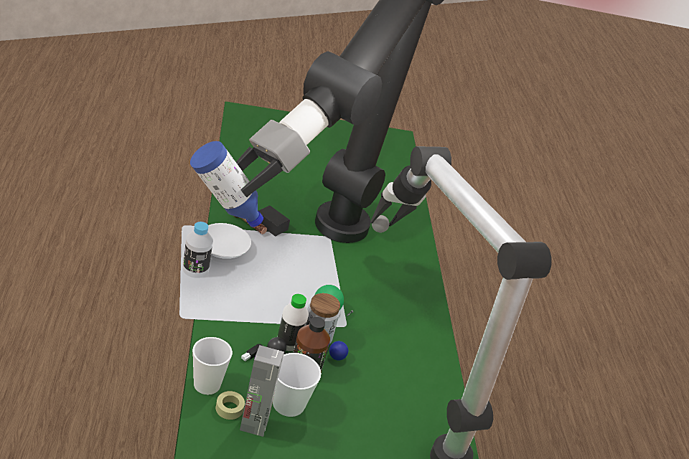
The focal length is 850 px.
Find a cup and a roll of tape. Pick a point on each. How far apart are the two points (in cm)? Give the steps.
Cup: at (296, 376), depth ≈ 164.7 cm
Roll of tape: at (227, 411), depth ≈ 157.4 cm
Difference across the image ≈ 13.5 cm
Depth difference = 164.7 - 157.4 = 7.3 cm
Total distance = sqrt(difference across the image^2 + depth difference^2) = sqrt(13.5^2 + 7.3^2) = 15.3 cm
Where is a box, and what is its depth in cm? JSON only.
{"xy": [274, 221], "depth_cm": 203.7}
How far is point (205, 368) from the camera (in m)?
1.564
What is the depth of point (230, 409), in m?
1.580
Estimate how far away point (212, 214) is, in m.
2.061
